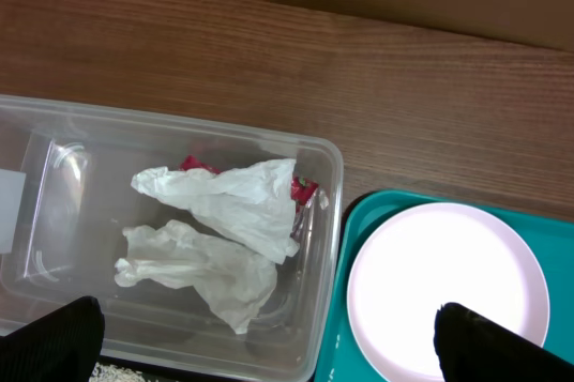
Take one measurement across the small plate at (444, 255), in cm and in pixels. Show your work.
Real span ≈ 18.4 cm
Edge pixels: (351, 324), (533, 255)
Apparent span = √((533 - 351)² + (324 - 255)²) = 195 px
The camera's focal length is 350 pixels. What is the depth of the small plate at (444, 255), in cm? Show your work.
Depth = focal length × real span / apparent span = 350 × 18.4 / 195 = 33.0 cm
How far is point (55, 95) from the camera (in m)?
0.39
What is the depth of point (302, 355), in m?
0.30
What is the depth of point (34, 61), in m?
0.40
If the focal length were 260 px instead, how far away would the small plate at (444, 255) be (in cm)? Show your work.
Depth = focal length × real span / apparent span = 260 × 18.4 / 195 = 24.5 cm
